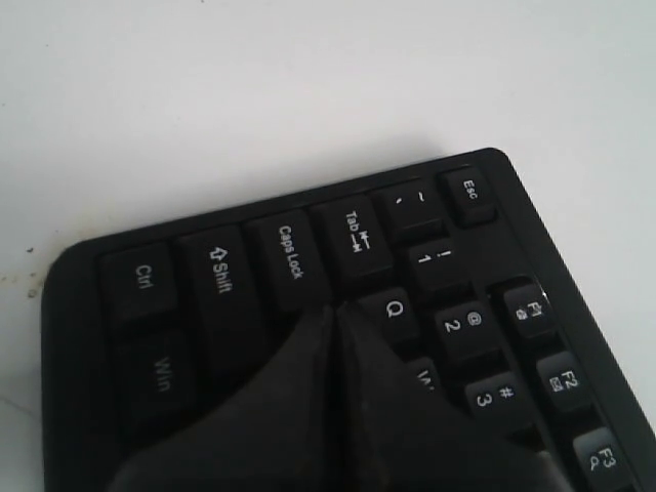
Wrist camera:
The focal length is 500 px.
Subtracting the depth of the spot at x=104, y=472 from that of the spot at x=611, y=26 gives 10.8 cm.
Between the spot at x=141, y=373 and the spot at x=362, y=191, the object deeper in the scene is the spot at x=362, y=191.
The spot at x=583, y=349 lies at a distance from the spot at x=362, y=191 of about 7.3 cm.
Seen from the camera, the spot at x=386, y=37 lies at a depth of 20.1 cm.
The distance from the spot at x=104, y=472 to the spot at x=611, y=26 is 24.7 cm.
